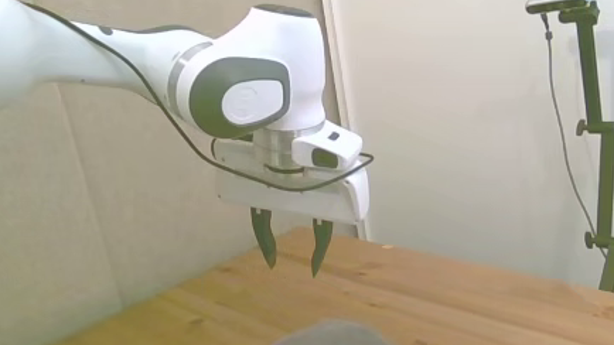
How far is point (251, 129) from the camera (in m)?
0.582
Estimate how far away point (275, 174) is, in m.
0.696
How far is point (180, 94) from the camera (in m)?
0.558
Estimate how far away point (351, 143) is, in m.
0.667
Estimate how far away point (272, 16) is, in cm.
58.5
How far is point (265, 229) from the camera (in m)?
0.741
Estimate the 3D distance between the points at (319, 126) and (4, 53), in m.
0.322
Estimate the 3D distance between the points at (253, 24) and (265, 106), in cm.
8.8
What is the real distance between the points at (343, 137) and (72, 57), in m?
0.295
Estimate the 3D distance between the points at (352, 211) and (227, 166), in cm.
17.1
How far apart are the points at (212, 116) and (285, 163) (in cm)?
12.5
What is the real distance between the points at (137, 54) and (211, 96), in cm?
12.4
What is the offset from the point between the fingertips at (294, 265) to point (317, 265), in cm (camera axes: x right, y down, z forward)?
3.4, -0.4, -2.4
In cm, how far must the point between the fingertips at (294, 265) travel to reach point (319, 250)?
5.6
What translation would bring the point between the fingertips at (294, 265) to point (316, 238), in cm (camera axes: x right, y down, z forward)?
3.4, -4.3, -4.2
